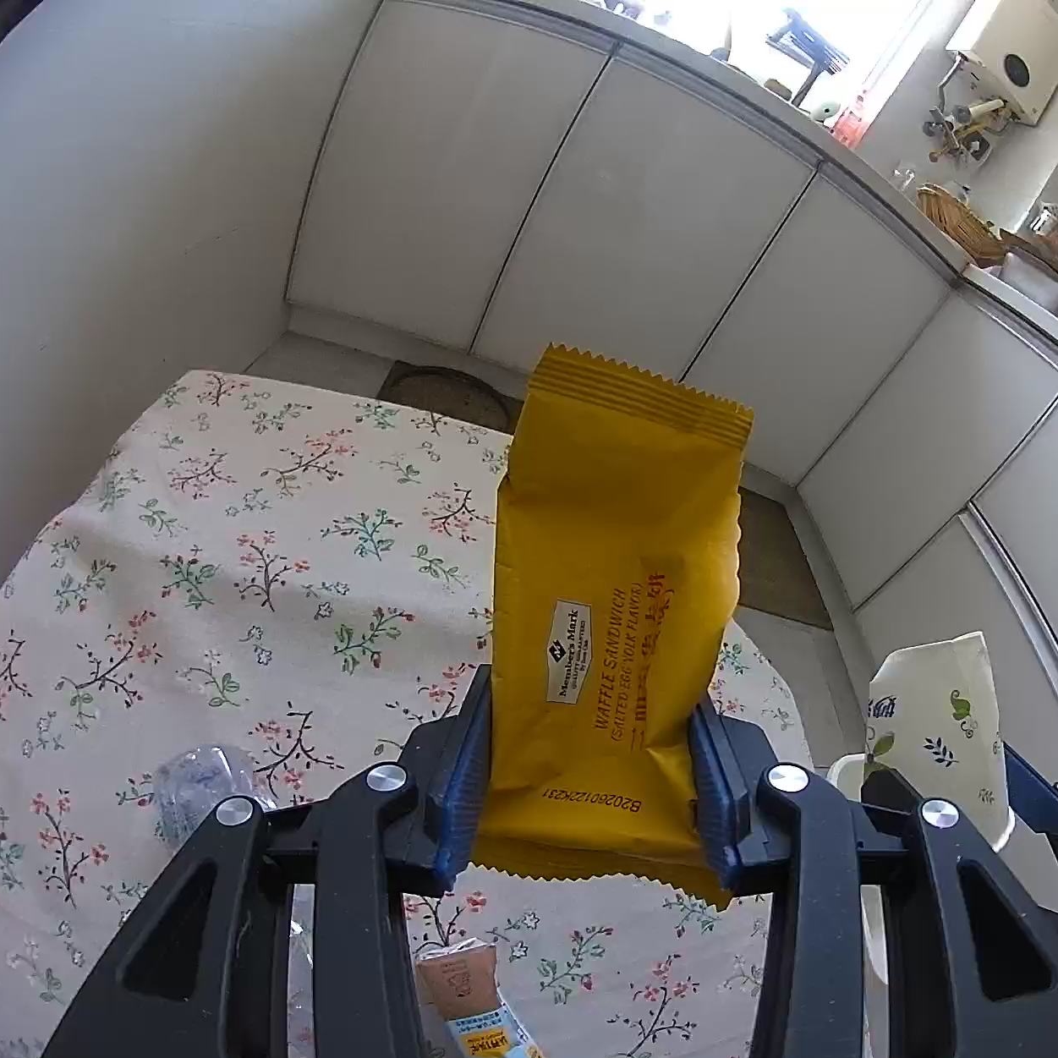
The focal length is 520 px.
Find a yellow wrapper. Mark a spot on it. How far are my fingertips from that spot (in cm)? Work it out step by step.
Where the fingertips would meet: pixel (589, 688), depth ≈ 13.1 cm
Yellow wrapper: pixel (613, 610), depth ≈ 10.5 cm
Forward = object depth - fingertip depth = 10.5 - 13.1 = -2.6 cm
Right of the fingertips ≈ 0.5 cm
Down from the fingertips ≈ -2.3 cm
Distance = √(forward² + right² + down²) = √((-2.6)² + 0.5² + (-2.3)²) = 3.5 cm
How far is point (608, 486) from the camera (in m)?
0.105
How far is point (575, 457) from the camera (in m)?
0.103
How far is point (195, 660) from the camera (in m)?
0.219
